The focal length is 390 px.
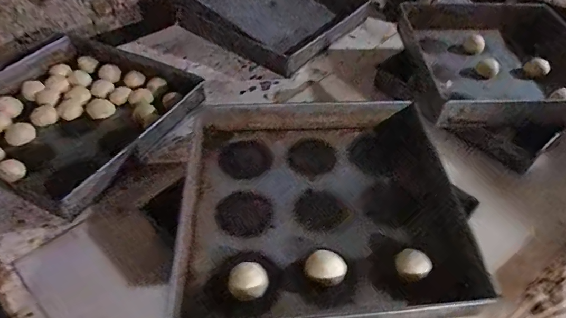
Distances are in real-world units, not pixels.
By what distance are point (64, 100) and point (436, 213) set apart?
2.690 ft

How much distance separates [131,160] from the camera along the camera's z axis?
2.483 feet

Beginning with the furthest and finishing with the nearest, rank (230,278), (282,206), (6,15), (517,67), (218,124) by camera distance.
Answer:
(6,15), (517,67), (218,124), (282,206), (230,278)

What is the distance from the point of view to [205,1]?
119.6cm

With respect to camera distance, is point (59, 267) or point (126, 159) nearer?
point (59, 267)

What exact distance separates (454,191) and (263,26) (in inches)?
37.57

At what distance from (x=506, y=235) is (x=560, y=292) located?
138mm

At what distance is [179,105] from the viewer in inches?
32.84

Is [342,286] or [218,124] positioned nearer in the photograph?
[342,286]

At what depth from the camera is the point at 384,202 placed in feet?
2.058

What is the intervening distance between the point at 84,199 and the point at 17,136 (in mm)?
296

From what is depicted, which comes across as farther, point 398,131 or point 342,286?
point 398,131

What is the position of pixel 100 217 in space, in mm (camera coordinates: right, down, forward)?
(-313, 101, 704)

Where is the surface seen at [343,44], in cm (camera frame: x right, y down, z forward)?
(18.6, -34.5, 116.9)

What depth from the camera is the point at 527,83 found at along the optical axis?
34.03 inches

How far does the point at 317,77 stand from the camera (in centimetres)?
97.7

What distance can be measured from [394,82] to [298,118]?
1.069 ft

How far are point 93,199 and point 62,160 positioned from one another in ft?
0.628

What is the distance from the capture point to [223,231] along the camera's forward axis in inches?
23.53

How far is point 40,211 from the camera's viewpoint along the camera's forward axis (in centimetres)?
70.6

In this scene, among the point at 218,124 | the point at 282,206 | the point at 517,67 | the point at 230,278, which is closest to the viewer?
the point at 230,278

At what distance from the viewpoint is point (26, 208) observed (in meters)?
0.719

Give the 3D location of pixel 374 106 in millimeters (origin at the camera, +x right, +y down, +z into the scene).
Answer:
(177, -100, 737)
